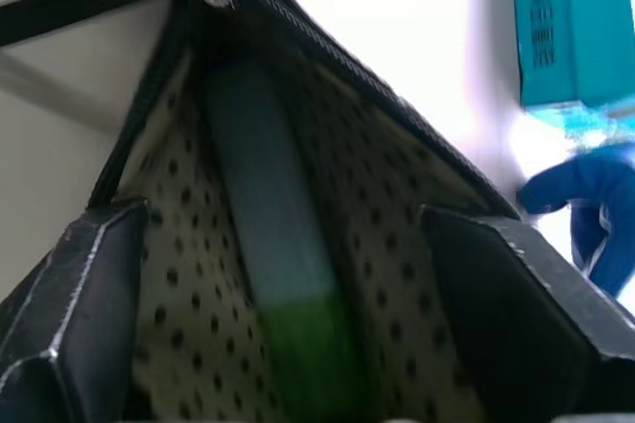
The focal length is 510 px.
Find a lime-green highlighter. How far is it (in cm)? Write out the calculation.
Location: (313, 345)
Opposite edges: (244, 257), (321, 235)
Size in pixels = √((321 - 244)² + (257 - 235)²) = 80 px
True size ≈ 2.1 cm
Distance from the camera = focal length × true size / size in pixels = 510 × 2.1 / 80 = 13.4 cm
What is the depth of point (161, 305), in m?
0.101
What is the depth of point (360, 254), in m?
0.114
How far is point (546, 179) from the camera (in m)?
0.377
